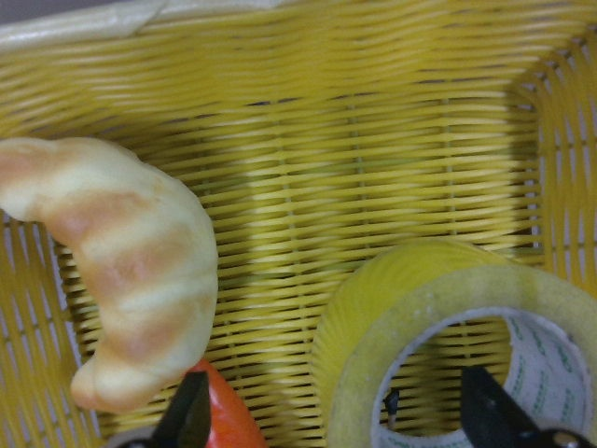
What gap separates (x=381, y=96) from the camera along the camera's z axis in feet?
0.618

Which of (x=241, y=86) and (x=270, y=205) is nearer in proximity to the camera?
(x=241, y=86)

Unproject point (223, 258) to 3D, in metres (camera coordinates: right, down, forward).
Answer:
(-0.035, 0.015, 0.197)

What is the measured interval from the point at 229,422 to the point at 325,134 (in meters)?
0.130

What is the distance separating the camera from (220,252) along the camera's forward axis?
7.74 inches

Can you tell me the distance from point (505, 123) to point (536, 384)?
0.112 meters

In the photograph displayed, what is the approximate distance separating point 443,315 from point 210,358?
112mm

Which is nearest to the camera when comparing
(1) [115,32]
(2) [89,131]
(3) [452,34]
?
(1) [115,32]

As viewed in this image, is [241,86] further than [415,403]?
No

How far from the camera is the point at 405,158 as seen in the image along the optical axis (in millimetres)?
193

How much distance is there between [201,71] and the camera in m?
0.155

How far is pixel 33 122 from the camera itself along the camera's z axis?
0.171 meters

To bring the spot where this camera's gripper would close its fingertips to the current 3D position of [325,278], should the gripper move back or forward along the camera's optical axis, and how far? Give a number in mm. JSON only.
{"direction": "forward", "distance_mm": 39}

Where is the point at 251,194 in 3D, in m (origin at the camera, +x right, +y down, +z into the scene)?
(-0.022, -0.014, 0.193)

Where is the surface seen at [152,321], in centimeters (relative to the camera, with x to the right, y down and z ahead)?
(-5.6, 3.6, 16.3)

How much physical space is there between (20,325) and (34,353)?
0.013m

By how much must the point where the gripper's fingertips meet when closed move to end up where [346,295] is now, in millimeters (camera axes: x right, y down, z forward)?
(8, -28, 23)

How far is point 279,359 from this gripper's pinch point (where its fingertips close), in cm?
4.8

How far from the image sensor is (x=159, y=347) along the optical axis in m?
0.166

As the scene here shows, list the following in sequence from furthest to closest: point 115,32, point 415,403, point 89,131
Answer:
point 415,403, point 89,131, point 115,32

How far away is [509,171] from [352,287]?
90mm

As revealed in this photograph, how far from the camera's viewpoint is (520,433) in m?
0.110

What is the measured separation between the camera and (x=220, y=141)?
0.622ft

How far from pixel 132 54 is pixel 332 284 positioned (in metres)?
0.123

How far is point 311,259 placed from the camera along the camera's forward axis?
0.200 metres

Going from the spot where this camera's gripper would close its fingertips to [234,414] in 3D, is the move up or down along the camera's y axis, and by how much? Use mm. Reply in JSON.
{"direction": "down", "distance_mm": 23}

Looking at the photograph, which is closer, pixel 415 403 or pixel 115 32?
pixel 115 32
